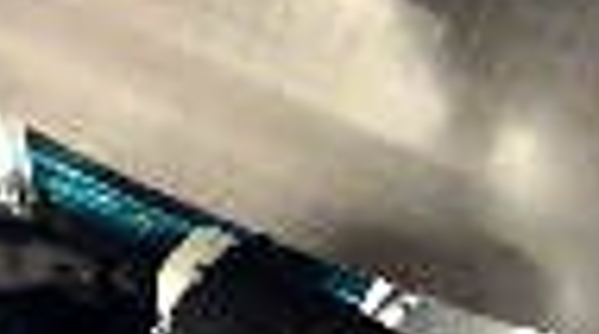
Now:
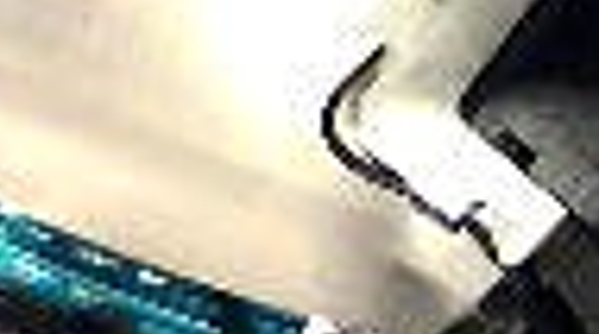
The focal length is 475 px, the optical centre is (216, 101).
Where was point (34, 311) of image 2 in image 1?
[96, 237]
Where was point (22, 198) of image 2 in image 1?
[60, 130]
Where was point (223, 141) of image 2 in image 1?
[275, 72]
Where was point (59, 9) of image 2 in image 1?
out of view
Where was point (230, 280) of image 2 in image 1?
[283, 230]
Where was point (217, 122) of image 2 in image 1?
[267, 49]
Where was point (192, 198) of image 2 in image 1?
[239, 137]
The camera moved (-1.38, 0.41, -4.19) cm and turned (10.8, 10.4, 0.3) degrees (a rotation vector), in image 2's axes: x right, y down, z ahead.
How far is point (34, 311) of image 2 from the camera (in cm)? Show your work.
Same point in image 1: (96, 237)
Lens distortion: too large to triangulate
Depth by eye ≈ 44.0 cm
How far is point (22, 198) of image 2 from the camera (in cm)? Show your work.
Same point in image 1: (60, 130)
Lens distortion: too large to triangulate
Depth by eye ≈ 27.2 cm
